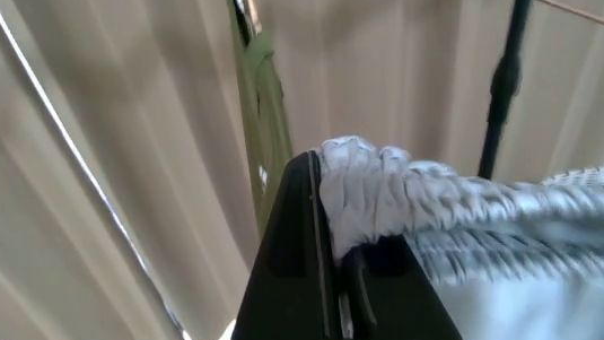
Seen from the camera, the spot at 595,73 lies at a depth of 79.9cm.
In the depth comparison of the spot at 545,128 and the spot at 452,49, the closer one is the spot at 452,49.
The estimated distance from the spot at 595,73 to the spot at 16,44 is 106.6cm.
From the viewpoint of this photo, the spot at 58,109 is 51.2cm away.
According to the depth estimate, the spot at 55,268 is 67.4cm from the camera.
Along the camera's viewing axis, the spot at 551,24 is 69.5cm out.
